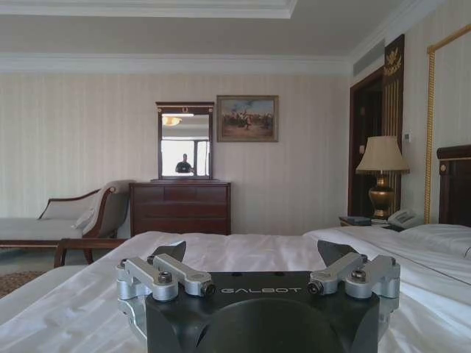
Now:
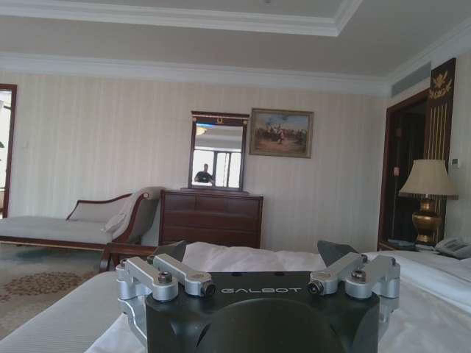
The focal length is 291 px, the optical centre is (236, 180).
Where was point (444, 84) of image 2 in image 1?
[395, 60]
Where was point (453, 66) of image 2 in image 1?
[402, 42]
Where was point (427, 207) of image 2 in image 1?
[382, 183]
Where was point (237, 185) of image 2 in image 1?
[206, 173]
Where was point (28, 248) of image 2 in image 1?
[2, 250]
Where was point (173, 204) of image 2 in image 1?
[143, 196]
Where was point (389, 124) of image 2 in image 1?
[353, 103]
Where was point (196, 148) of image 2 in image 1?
[165, 138]
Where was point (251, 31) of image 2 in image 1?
[203, 18]
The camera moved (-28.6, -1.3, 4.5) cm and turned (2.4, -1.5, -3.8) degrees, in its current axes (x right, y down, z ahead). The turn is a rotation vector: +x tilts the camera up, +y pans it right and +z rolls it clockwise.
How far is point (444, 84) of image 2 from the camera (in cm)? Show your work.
In image 1: (395, 60)
Lens distortion: small
With the camera's turn undone = (395, 60) rotated by (-2.4, 1.5, 3.8) degrees = (410, 83)
Shift in x = 410 - 444 = -34 px
Pixels from centre = 410 - 236 = 174 px
Depth = (focal length * move right - pixels from centre * move ahead) / shift = (291 * (-28.6) - 174 * 4.5) / (-34) = (-8322.6 - 783) / (-34) = -9105.6 / (-34) = 267.8 cm
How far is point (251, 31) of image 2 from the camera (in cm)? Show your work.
In image 1: (203, 18)
Lens distortion: small
With the camera's turn undone = (203, 18) rotated by (-2.4, 1.5, 3.8) degrees = (221, 32)
Shift in x = 221 - 251 = -30 px
Pixels from centre = 221 - 236 = -15 px
Depth = (focal length * move right - pixels from centre * move ahead) / shift = (291 * (-28.6) - (-15) * 4.5) / (-30) = (-8322.6 - (-67.5)) / (-30) = -8255.1 / (-30) = 275.2 cm
